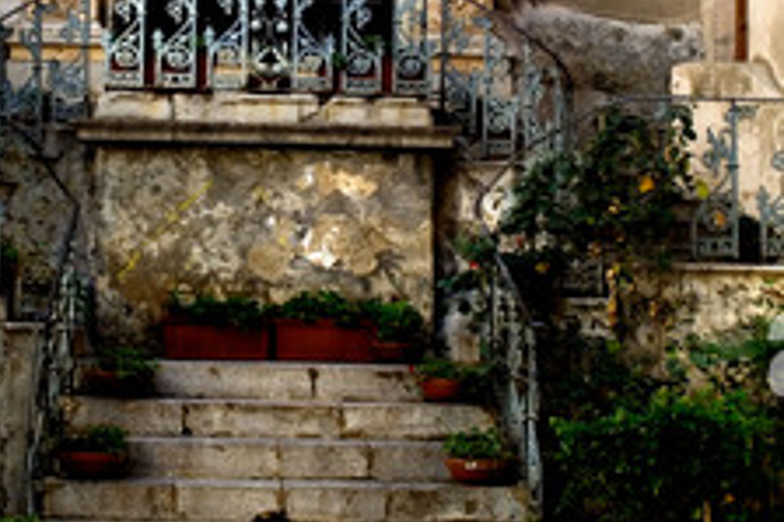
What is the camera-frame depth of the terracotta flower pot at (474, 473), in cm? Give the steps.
Edges: (446, 469), (509, 472)
Physical size across the line of sight: about 29.6 cm
Apparent size = sqrt((509 - 446)^2 + (472 - 469)^2) = 63 px
Focal length: about 2460 px
Distance = focal length * physical size / apparent size = 2460 * 29.6 / 63 = 1155.8 cm
